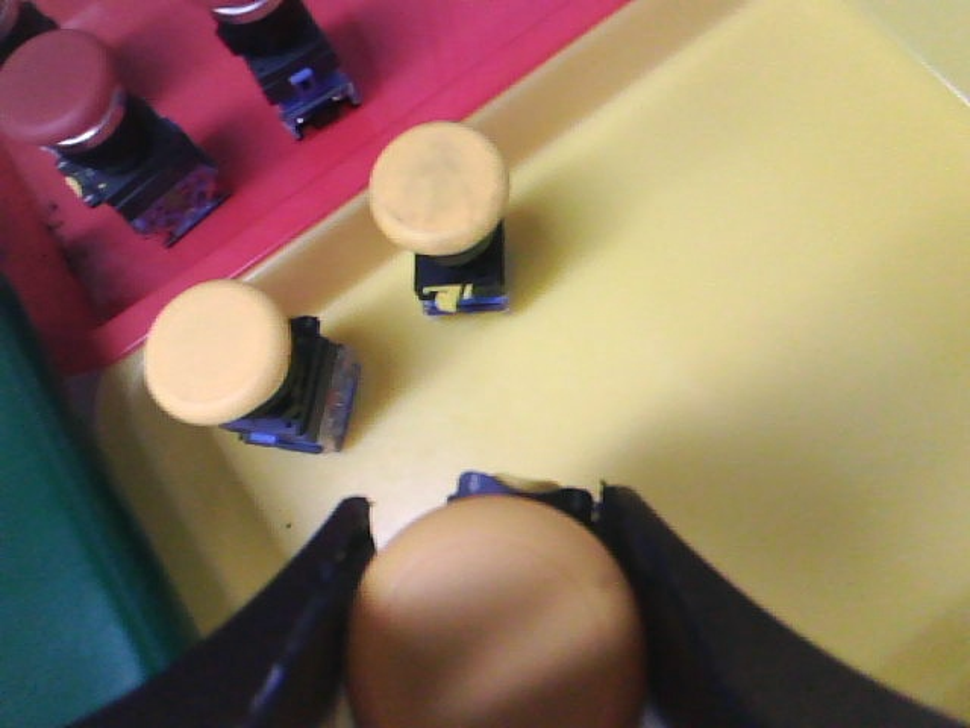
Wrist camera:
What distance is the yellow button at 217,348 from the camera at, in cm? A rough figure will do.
19 cm.
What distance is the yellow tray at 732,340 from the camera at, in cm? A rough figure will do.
25 cm.
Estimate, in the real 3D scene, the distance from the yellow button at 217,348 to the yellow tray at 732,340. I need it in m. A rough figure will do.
0.17 m.
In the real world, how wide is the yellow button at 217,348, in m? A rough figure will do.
0.04 m.
